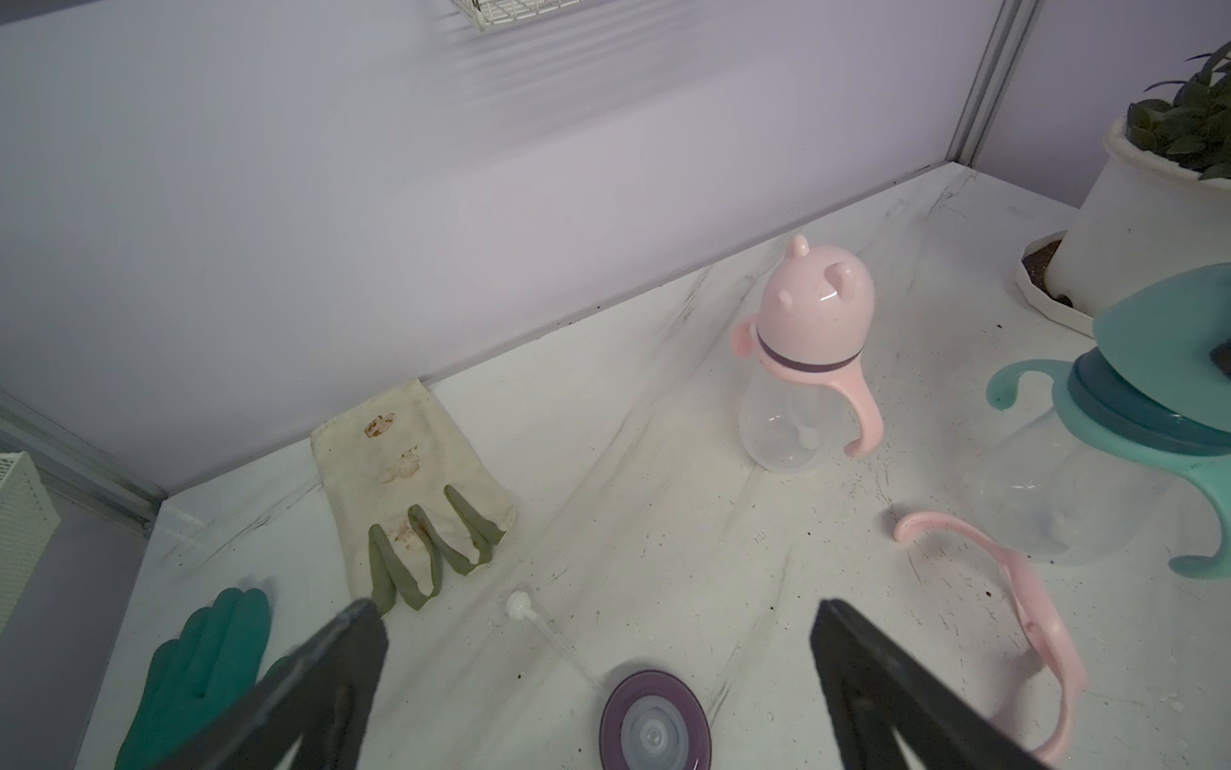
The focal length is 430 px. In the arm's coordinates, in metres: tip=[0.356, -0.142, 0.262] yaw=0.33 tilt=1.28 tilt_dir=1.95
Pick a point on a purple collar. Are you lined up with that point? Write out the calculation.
Purple collar: at (656, 727)
Spot straight below the gripper: below the image
Offset right in the image ≈ -0.006 m
Offset up in the image ≈ 0.017 m
Image right, in the arm's axes = (cos(yaw), sin(yaw)) = (cos(0.33), sin(0.33)) = (0.946, 0.324)
Image up, in the arm's axes = (-sin(yaw), cos(yaw)) = (-0.324, 0.946)
Move = offset right · image right + offset up · image up = -0.006 · (0.946, 0.324) + 0.017 · (-0.324, 0.946) = (-0.011, 0.014) m
Target = tip + move = (0.356, -0.142) + (-0.011, 0.014) = (0.345, -0.128) m
Length of the move = √((-0.011)² + 0.014²) = 0.018 m
Lined up (within 0.02 m)? 0.018 < 0.02, so yes
